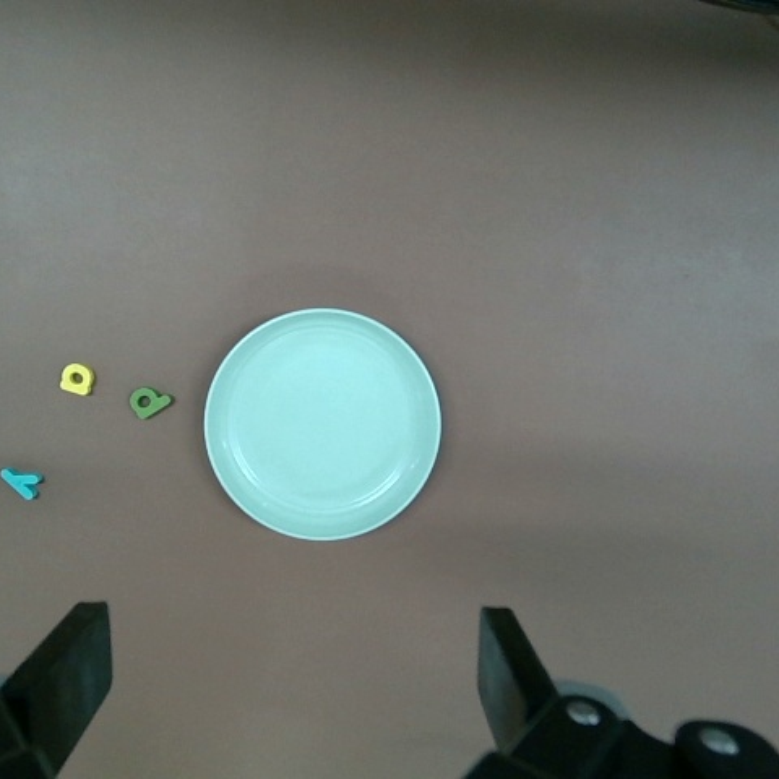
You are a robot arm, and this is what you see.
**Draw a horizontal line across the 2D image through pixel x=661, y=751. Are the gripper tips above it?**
yes

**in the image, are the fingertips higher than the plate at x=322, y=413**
no

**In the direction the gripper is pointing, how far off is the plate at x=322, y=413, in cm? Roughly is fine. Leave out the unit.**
39

